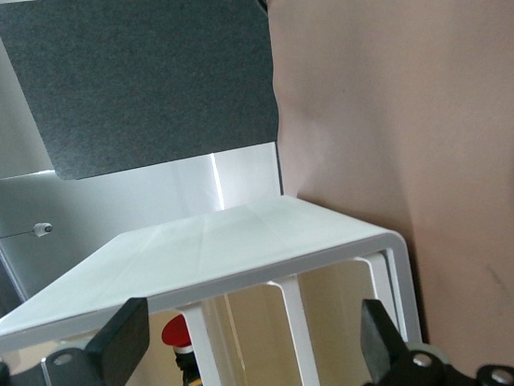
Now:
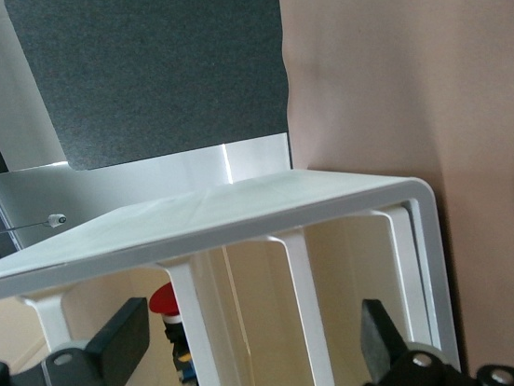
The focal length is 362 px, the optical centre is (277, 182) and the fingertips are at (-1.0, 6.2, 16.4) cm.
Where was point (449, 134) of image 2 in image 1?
[416, 195]
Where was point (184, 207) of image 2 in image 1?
[188, 243]
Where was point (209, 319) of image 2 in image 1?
[216, 350]
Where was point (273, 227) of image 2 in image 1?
[272, 275]
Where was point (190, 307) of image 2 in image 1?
[202, 343]
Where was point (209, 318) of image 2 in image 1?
[216, 349]
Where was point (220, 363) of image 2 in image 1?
out of view
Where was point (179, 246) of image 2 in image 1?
[193, 293]
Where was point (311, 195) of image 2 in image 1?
[304, 243]
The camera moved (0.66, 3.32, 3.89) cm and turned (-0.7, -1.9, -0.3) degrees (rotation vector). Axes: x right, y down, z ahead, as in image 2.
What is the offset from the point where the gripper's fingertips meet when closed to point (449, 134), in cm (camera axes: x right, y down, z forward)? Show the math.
Match in image 1: (416, 195)
Lens distortion: small
Without the rotation = (416, 195) rotated by (0.7, 1.9, 0.3) degrees = (430, 191)
Parallax in y = 191 - 134 = 57 px
Pixels from centre = 191 - 182 = 9 px
Depth = (focal length * move down - pixels from centre * move ahead) / parallax = (362 * 3.32 - 9 * 3.89) / 57 = (1201.84 - 35.01) / 57 = 1166.83 / 57 = 20.5 cm
Right of the camera = (x - centre x) * depth / focal length = (449 - 277) * 20.5 / 362 = 9.7 cm
Down from the camera = (y - centre y) * depth / focal length = (134 - 182) * 20.5 / 362 = -2.7 cm
Offset = (right, down, depth) - fingertips = (9.7, -2.7, 20.5) - (-1.0, 6.2, 16.4) = (10.7, -8.9, 4.1) cm
Between the fingers? no
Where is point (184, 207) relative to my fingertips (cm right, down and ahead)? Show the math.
Match in image 1: (188, 243)
Lens distortion: small
Without the rotation = (188, 243) rotated by (0.7, 1.9, 0.3) degrees = (200, 238)
Parallax in y = 238 - 207 = 31 px
Pixels from centre = 238 - 182 = 56 px
Depth = (focal length * move down - pixels from centre * move ahead) / parallax = (362 * 3.32 - 56 * 3.89) / 31 = (1201.84 - 217.84) / 31 = 984 / 31 = 31.7 cm
Right of the camera = (x - centre x) * depth / focal length = (184 - 277) * 31.7 / 362 = -8.1 cm
Down from the camera = (y - centre y) * depth / focal length = (207 - 182) * 31.7 / 362 = 2.2 cm
Offset = (right, down, depth) - fingertips = (-8.1, 2.2, 31.7) - (-1.0, 6.2, 16.4) = (-7.1, -4.0, 15.3) cm
Between the fingers? no
